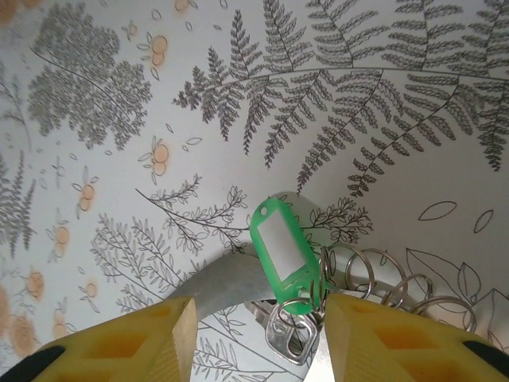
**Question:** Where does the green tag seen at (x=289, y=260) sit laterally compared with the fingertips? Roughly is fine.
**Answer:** 1 centimeter right.

